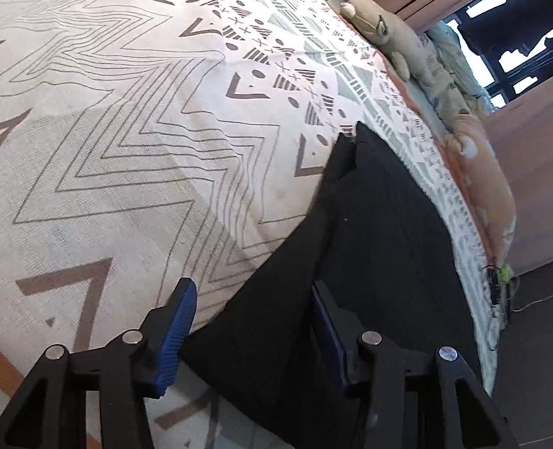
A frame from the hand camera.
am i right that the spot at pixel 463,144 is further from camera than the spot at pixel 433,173 yes
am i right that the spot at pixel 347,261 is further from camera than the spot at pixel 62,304 yes
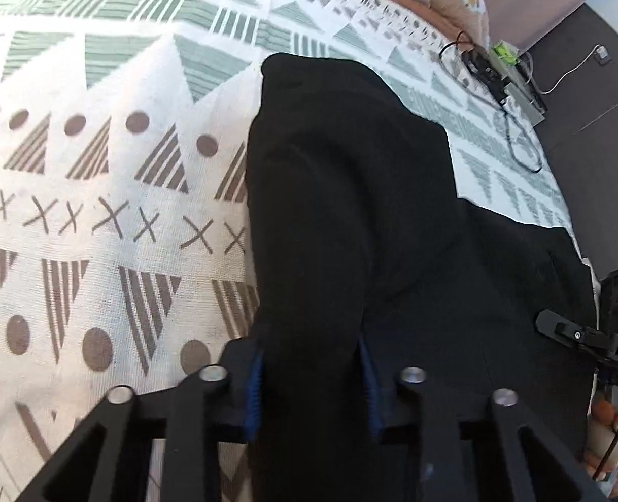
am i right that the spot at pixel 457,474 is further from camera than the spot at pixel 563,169 no
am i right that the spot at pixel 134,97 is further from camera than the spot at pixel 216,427 yes
